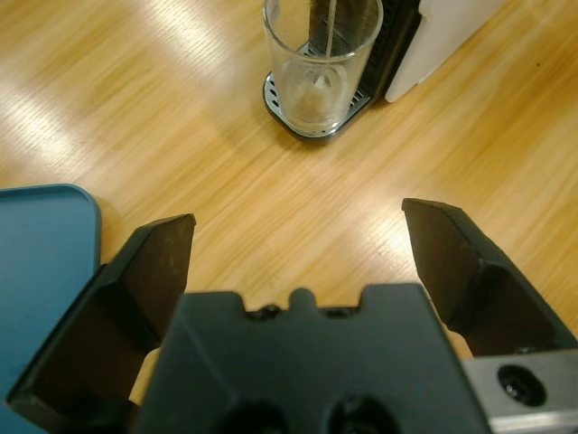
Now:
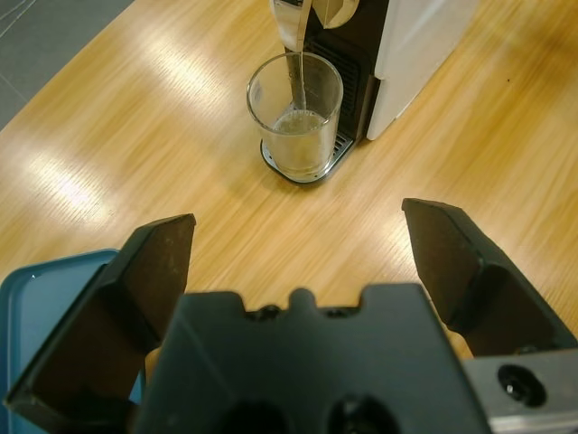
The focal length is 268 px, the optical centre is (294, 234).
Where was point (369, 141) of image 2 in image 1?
[387, 103]
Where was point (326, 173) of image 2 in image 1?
[334, 131]
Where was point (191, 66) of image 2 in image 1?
out of view
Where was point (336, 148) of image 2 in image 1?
[351, 104]
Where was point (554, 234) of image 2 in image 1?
[561, 233]
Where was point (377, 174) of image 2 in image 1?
[390, 143]
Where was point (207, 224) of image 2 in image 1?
[190, 170]
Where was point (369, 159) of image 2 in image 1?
[383, 124]
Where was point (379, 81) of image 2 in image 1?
[420, 20]
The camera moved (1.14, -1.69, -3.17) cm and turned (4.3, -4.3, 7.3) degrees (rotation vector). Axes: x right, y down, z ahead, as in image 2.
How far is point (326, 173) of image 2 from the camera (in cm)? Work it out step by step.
Match in image 1: (334, 131)
Lens distortion: small
With the camera's turn undone = (334, 131) rotated by (-4.3, 4.3, -7.3) degrees = (341, 147)
Parallax in y = 147 - 173 = -26 px
Pixels from centre = 147 - 234 = -87 px
Depth = (focal length * move down - pixels from centre * move ahead) / parallax = (268 * (-1.69) - (-87) * (-3.17)) / (-26) = (-452.92 - 275.79) / (-26) = -728.71 / (-26) = 28.0 cm
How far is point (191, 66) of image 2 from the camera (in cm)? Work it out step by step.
Match in image 1: out of view, so can't triangulate
Depth by eye ~ 35.2 cm
